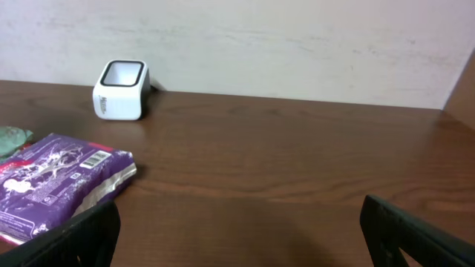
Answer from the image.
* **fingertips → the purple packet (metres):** 0.24
